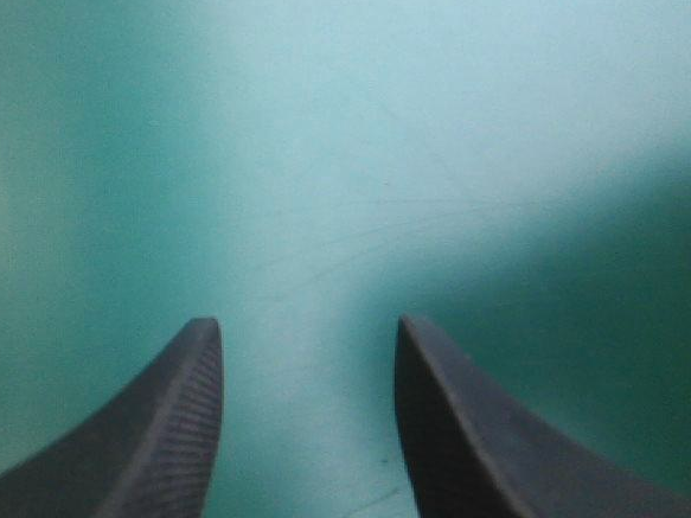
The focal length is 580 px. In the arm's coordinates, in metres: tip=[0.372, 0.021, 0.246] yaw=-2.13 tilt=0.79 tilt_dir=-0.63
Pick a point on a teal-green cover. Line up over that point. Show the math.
Teal-green cover: at (312, 127)
Spot straight below the gripper: (288, 424)
Error right in the picture ≈ 0.017 m
Error up in the picture ≈ 0.170 m
Picture right, in the arm's axes = (cos(yaw), sin(yaw)) = (cos(-2.13), sin(-2.13)) = (-0.531, -0.848)
Picture up, in the arm's axes = (-sin(yaw), cos(yaw)) = (0.848, -0.531)
Move = error right * picture right + error up * picture up = 0.017 * (-0.531, -0.848) + 0.170 * (0.848, -0.531) = (0.135, -0.105) m
Goal = tip + move = (0.372, 0.021) + (0.135, -0.105) = (0.507, -0.084) m
Length of the move = sqrt(0.135^2 + (-0.105)^2) = 0.171 m
Lined up to begin with (within 0.02 m)? 0.171 >= 0.02, so no
